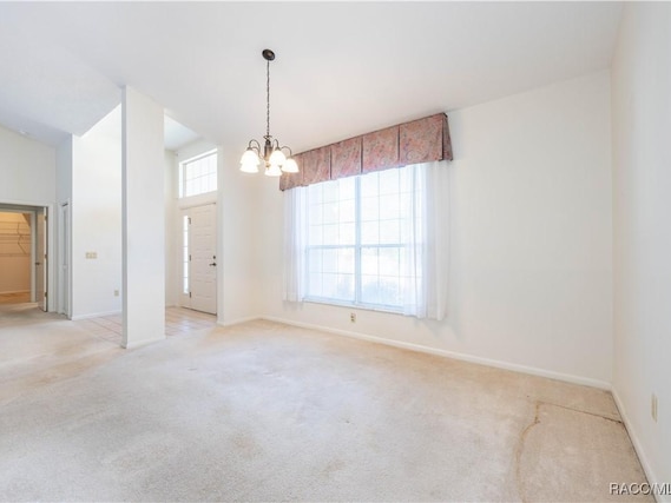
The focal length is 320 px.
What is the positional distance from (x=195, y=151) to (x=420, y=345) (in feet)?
17.8

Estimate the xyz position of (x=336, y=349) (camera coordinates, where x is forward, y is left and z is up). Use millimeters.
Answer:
(3687, -5, -1136)

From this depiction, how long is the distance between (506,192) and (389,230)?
4.20 feet

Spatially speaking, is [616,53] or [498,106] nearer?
[616,53]

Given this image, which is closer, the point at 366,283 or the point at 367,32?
the point at 367,32

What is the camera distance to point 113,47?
3.01 meters

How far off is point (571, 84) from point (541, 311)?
199 centimetres

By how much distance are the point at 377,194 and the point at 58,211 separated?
6.15 m

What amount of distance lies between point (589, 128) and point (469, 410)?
8.15 feet

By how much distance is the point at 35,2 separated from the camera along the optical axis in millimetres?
2549

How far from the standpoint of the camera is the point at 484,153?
10.7 ft

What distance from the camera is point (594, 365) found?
9.01ft

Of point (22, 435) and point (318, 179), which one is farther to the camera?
point (318, 179)

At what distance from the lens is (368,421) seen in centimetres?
214

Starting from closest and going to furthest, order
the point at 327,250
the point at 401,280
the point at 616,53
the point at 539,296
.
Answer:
1. the point at 616,53
2. the point at 539,296
3. the point at 401,280
4. the point at 327,250

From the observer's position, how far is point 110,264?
5.69 meters

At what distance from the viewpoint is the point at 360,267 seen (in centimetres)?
417

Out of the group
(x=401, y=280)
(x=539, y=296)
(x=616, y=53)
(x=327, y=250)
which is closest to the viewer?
(x=616, y=53)

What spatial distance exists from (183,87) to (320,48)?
5.88ft

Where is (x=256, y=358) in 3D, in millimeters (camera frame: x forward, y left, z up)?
(3326, 845, -1138)

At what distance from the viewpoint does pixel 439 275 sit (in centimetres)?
342

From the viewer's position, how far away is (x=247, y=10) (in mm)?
2407

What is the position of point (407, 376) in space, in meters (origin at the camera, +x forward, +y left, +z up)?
(2.92, -0.65, -1.13)
